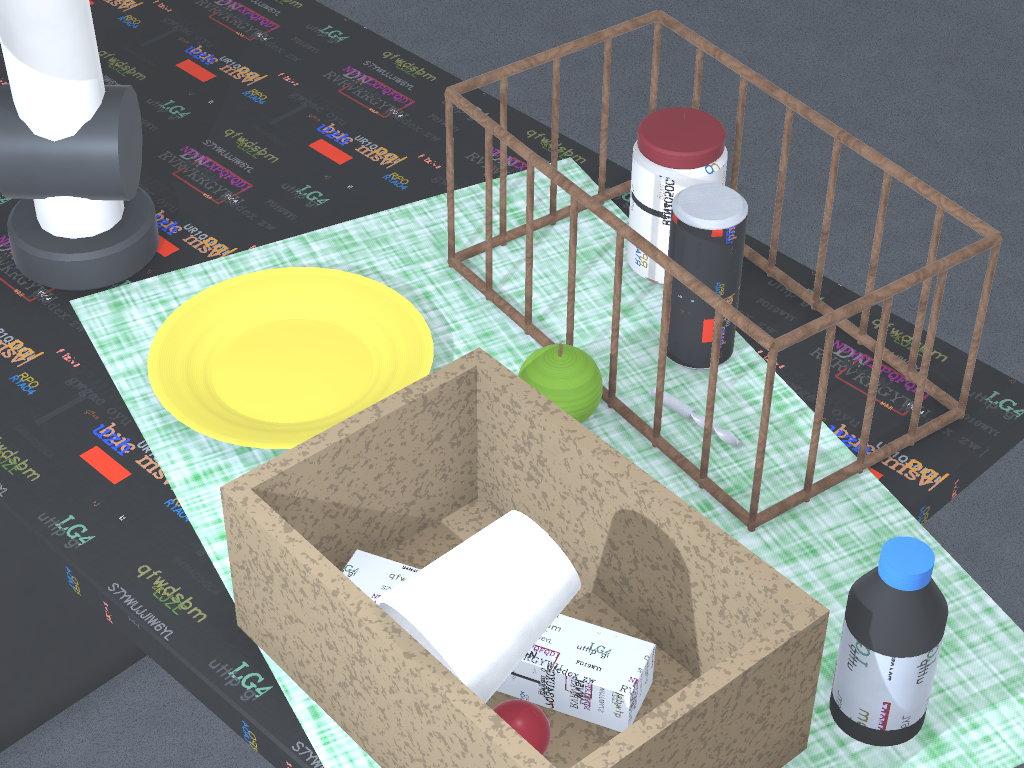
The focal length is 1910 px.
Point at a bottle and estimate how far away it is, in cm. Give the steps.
Pixel: (889, 646)
Edge pixels: (842, 631), (939, 650)
Apparent size = sqrt((939 - 842)^2 + (650 - 631)^2) = 99 px
True size: about 5.5 cm
Distance = focal length * true size / apparent size = 1910 * 5.5 / 99 = 106.1 cm
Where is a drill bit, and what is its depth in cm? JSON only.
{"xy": [698, 419], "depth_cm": 134.8}
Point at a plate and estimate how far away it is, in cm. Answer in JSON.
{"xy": [286, 354], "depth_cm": 140.2}
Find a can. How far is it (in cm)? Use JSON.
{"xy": [710, 259], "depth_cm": 132.7}
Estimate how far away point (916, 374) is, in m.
1.38
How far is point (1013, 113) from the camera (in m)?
3.41
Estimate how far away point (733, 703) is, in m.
1.03
